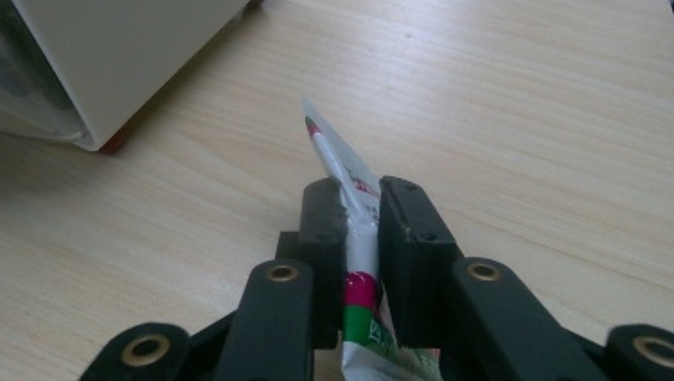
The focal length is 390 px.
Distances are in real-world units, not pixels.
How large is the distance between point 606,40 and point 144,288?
27.7cm

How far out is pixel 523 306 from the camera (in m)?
0.062

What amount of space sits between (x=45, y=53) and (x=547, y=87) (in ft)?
0.701

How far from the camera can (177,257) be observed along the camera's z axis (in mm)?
132

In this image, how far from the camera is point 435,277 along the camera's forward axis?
3.02 inches

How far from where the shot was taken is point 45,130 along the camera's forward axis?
0.126 meters

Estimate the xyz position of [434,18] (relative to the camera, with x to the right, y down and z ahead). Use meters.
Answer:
(0.057, -0.102, 0.231)

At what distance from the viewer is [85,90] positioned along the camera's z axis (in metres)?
0.117

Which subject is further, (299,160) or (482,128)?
(482,128)

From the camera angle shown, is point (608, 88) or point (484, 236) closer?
point (484, 236)

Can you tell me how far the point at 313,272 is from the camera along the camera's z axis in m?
0.077

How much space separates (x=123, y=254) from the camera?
0.131 metres

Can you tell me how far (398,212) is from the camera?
0.293 ft

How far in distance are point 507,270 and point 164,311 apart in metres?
0.101

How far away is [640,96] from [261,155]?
0.198 meters

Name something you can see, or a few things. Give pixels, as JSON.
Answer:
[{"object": "thin sachet", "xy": [338, 159]}]

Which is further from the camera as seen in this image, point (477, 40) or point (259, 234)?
point (477, 40)

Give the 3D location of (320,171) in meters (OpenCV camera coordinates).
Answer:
(-0.007, -0.008, 0.159)
